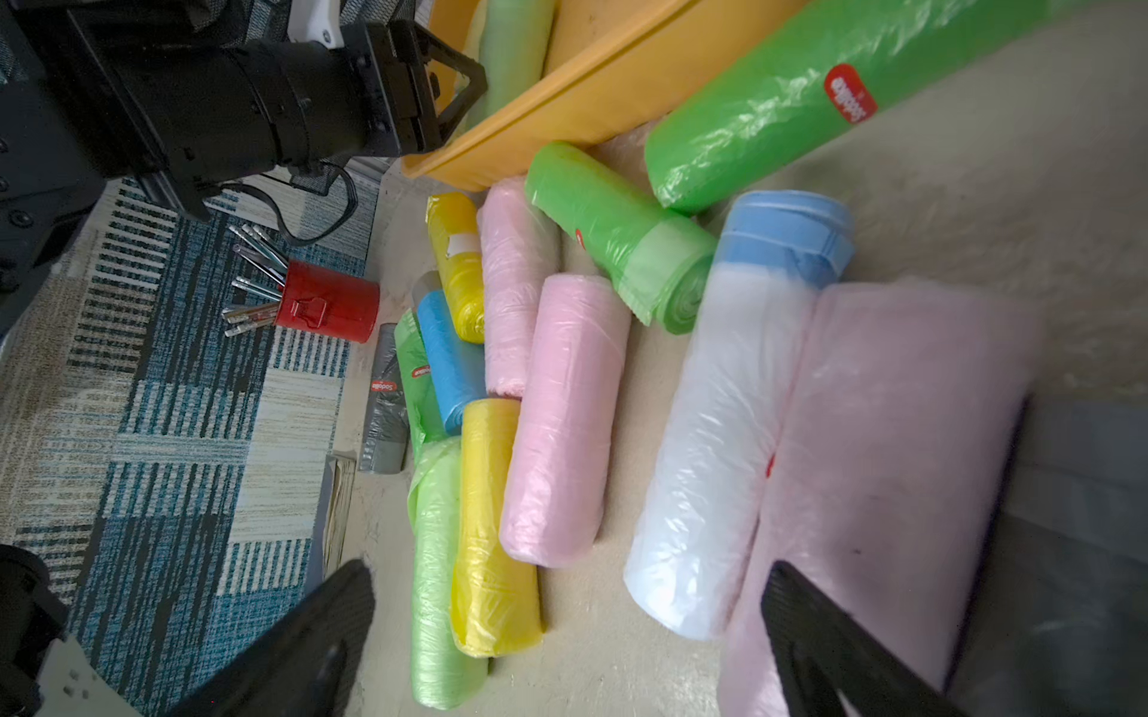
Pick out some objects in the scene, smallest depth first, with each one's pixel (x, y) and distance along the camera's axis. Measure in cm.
- pink plastic bag roll: [882, 484]; 10.1 cm
- green plastic bag roll: [835, 64]; 13.6 cm
- white plastic bag roll: [685, 567]; 14.1 cm
- green plastic bag roll: [657, 260]; 17.7 cm
- yellow plastic bin: [613, 67]; 18.3 cm
- pink plastic bag roll: [552, 514]; 19.4 cm
- yellow plastic bag roll: [495, 608]; 22.1 cm
- green plastic bag roll: [443, 677]; 24.2 cm
- pink plastic bag roll: [519, 245]; 26.2 cm
- blue plastic bag roll: [457, 365]; 30.2 cm
- green plastic bag roll: [426, 422]; 31.2 cm
- yellow plastic bag roll: [453, 232]; 33.3 cm
- black plastic bag roll: [385, 432]; 41.2 cm
- red metal cup: [317, 299]; 54.5 cm
- blue patterned rug: [165, 469]; 57.2 cm

